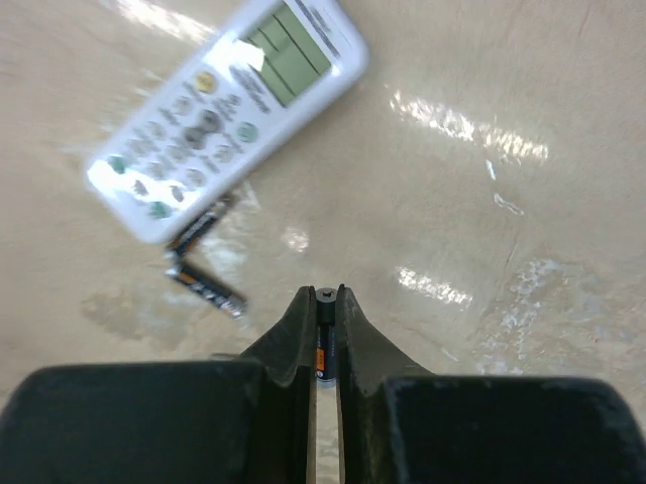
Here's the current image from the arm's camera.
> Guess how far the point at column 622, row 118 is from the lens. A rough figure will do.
Roughly 17 centimeters.
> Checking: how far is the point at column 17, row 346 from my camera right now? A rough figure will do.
Roughly 23 centimeters.
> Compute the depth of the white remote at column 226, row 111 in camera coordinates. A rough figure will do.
Roughly 16 centimeters.
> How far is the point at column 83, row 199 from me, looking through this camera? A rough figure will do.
Roughly 20 centimeters.
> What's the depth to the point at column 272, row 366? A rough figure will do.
Roughly 8 centimeters.
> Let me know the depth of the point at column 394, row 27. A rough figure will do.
Roughly 17 centimeters.
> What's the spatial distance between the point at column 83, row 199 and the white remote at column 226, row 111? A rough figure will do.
Roughly 10 centimeters.
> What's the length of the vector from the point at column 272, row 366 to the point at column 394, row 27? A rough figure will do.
Roughly 15 centimeters.
